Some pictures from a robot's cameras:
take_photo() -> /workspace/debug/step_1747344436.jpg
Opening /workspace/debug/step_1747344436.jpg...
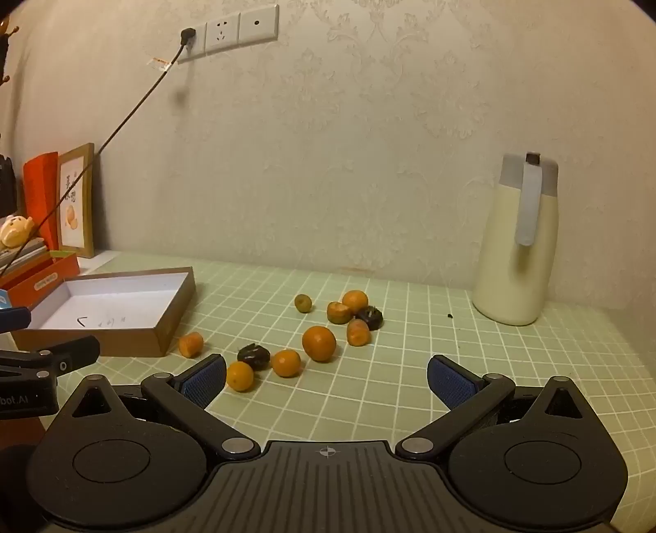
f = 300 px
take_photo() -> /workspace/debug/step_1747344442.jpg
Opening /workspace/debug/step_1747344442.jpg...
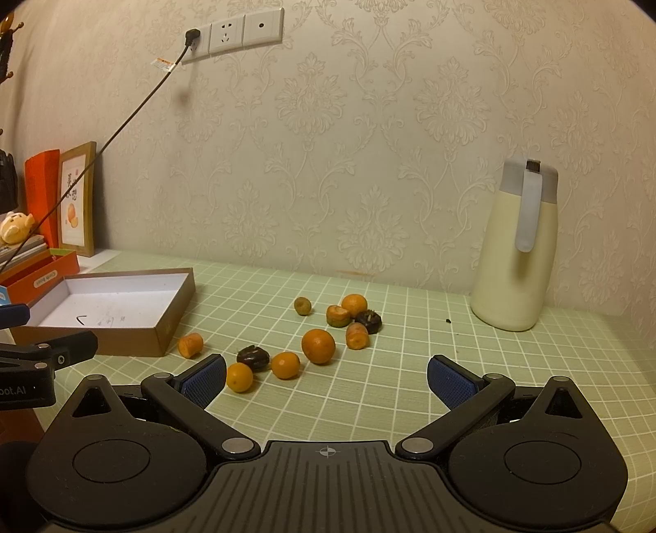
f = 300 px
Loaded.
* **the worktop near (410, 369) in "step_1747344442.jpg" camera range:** 36.5 cm
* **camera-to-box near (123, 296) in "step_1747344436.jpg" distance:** 51.0 cm
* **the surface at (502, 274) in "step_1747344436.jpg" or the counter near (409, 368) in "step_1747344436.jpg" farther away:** the surface at (502, 274) in "step_1747344436.jpg"
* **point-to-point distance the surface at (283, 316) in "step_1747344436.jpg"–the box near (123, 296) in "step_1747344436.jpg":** 33.8 cm
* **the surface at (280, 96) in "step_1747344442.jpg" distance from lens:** 52.1 cm
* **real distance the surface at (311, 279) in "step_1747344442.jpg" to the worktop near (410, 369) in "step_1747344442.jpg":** 29.6 cm
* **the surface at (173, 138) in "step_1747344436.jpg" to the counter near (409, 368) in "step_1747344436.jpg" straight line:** 69.3 cm
